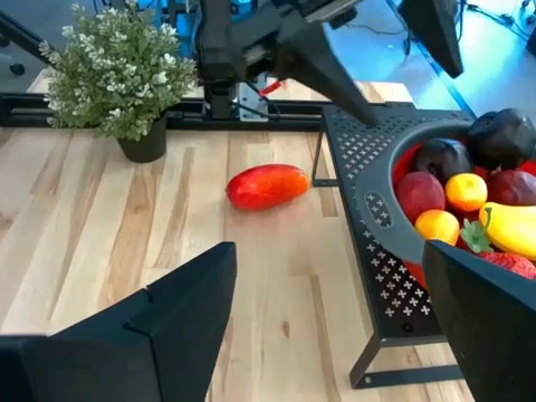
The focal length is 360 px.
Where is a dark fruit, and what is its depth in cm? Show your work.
Position in the image: (501, 137)
Edge pixels: (502, 111), (502, 168)
Span in the image = 168 − 111 = 57 px
Real span ≈ 5.0 cm
Depth = focal length × real span / span in the image = 360 × 5.0 / 57 = 31.6 cm
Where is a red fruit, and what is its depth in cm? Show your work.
Position in the image: (418, 188)
Edge pixels: (399, 203), (440, 184)
Span in the image = √((440 − 399)² + (203 − 184)²) = 45 px
Real span ≈ 3.4 cm
Depth = focal length × real span / span in the image = 360 × 3.4 / 45 = 27.2 cm
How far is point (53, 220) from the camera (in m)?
0.482
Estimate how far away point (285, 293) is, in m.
0.448
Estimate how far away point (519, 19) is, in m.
3.443
